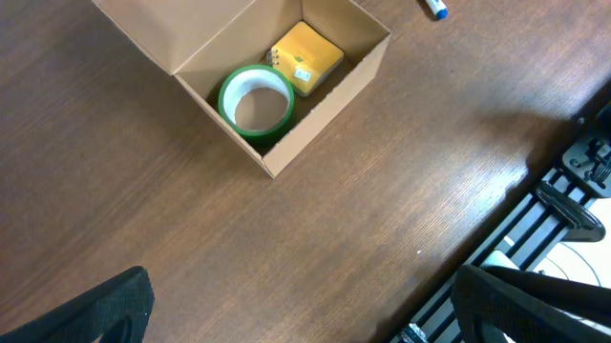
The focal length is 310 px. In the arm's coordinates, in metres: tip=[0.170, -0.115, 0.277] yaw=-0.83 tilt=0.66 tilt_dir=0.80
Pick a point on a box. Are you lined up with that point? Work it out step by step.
Box: pixel (204, 37)
Where the gripper would land, going straight down: (313, 246)
Gap right in the picture: about -0.116 m
Gap up in the picture: about 0.217 m
Picture right, in the arm's axes = (cos(yaw), sin(yaw)) = (cos(-0.83), sin(-0.83)) = (0.675, -0.738)
Picture up, in the arm's axes = (-sin(yaw), cos(yaw)) = (0.738, 0.675)
Move = gap right * picture right + gap up * picture up = -0.116 * (0.675, -0.738) + 0.217 * (0.738, 0.675) = (0.082, 0.232) m
Goal = tip + move = (0.170, -0.115) + (0.082, 0.232) = (0.252, 0.117) m
Distance to move = sqrt(0.082^2 + 0.232^2) = 0.246 m
Lined up (within 0.02 m)? 0.246 >= 0.02, so no
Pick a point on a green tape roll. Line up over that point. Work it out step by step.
Green tape roll: pixel (251, 77)
Where the gripper would land, going straight down: (313, 246)
Gap right in the picture: about -0.077 m
Gap up in the picture: about 0.203 m
Picture right, in the arm's axes = (cos(yaw), sin(yaw)) = (cos(-0.83), sin(-0.83)) = (0.675, -0.738)
Picture up, in the arm's axes = (-sin(yaw), cos(yaw)) = (0.738, 0.675)
Move = gap right * picture right + gap up * picture up = -0.077 * (0.675, -0.738) + 0.203 * (0.738, 0.675) = (0.098, 0.194) m
Goal = tip + move = (0.170, -0.115) + (0.098, 0.194) = (0.268, 0.079) m
Distance to move = sqrt(0.098^2 + 0.194^2) = 0.217 m
Lined up before the move (within 0.02 m)? 0.217 >= 0.02, so no
